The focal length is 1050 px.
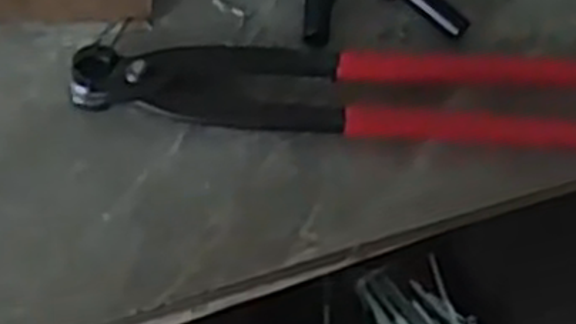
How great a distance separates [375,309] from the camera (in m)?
1.21

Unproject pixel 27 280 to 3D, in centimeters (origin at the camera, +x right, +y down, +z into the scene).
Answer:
(-8.9, 4.1, 35.4)

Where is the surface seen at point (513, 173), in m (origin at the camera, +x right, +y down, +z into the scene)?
(0.081, 0.004, 0.397)

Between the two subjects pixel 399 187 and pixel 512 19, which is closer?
pixel 399 187

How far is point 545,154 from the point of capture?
0.40 m

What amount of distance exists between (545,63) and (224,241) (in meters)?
0.14

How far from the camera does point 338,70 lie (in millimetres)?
404

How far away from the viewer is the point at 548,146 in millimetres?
402

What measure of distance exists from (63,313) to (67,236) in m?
0.03

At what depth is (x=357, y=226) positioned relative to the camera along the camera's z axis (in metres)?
0.38

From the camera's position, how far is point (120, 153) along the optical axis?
1.252 feet

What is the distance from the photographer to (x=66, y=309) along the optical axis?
13.80 inches

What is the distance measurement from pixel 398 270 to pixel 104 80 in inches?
33.60

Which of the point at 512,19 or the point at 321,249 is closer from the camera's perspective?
the point at 321,249

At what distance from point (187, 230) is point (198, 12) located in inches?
3.98

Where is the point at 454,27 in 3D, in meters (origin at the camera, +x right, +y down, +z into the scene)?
(0.065, -0.053, 0.425)

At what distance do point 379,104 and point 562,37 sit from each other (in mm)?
84

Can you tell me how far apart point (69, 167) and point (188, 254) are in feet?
0.18

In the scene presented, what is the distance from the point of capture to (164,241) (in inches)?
14.41

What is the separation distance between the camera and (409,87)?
1.347 ft
